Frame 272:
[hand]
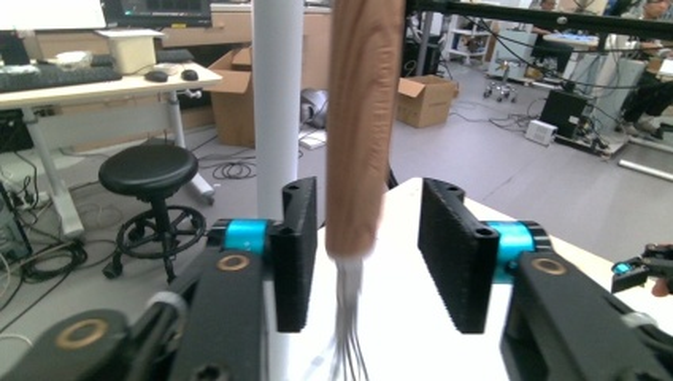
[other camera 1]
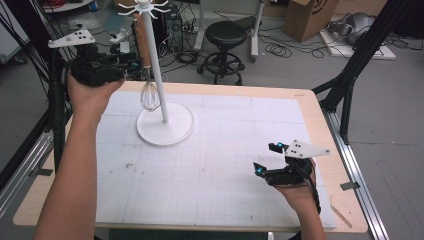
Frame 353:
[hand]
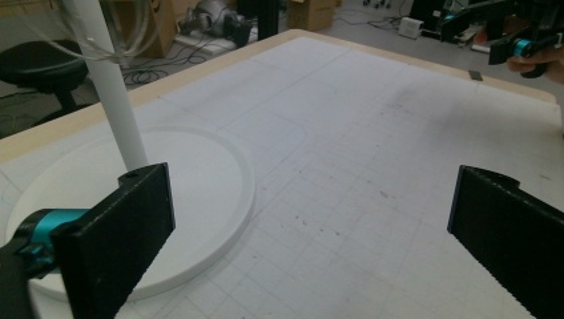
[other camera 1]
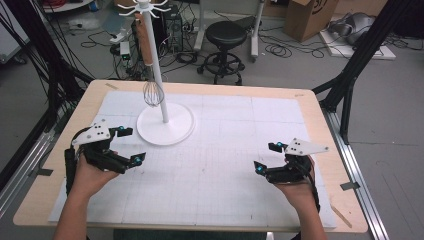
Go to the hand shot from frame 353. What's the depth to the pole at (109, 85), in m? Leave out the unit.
0.20

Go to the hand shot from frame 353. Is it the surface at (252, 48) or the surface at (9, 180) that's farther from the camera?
surface at (252, 48)

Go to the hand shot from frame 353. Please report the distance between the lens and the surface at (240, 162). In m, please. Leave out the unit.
0.31

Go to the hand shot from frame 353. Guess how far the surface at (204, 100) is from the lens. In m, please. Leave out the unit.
0.42

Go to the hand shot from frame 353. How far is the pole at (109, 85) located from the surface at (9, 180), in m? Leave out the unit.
0.18

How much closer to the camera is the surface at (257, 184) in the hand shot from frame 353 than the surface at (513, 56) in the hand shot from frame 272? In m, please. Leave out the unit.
4.38

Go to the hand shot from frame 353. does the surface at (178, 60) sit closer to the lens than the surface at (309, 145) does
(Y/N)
N

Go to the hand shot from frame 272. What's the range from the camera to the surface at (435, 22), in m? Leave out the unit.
4.31

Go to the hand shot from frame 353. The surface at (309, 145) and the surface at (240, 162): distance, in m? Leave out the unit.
0.09

